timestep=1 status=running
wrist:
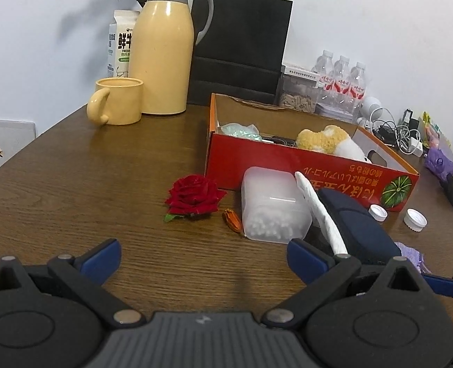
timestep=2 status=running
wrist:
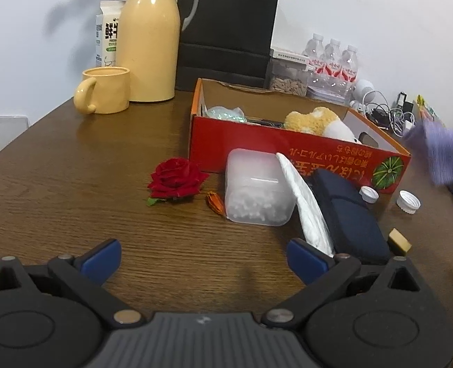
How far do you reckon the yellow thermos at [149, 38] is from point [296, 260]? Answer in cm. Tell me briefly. Straight line: 49.3 cm.
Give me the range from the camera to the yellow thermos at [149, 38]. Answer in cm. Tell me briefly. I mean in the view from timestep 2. Looks like 44.4 cm.
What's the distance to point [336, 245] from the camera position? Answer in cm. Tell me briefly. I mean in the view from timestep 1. 19.5 cm.
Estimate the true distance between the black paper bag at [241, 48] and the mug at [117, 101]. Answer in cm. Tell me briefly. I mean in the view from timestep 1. Roughly 35.4 cm.
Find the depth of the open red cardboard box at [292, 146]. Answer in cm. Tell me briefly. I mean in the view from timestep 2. It's roughly 30.1 cm from the lens.
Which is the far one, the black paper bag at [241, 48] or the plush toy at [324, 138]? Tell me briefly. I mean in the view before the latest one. The black paper bag.
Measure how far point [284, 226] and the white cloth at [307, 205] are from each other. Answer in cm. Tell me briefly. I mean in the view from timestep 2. Best guess: 5.2 cm.
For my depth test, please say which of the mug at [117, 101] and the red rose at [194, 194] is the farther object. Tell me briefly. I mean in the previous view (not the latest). The mug, by depth.
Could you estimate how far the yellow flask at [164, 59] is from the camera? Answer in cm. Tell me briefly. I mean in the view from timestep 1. Maybe 47.1 cm.
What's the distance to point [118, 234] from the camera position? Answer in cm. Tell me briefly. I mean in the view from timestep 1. 22.5 cm.
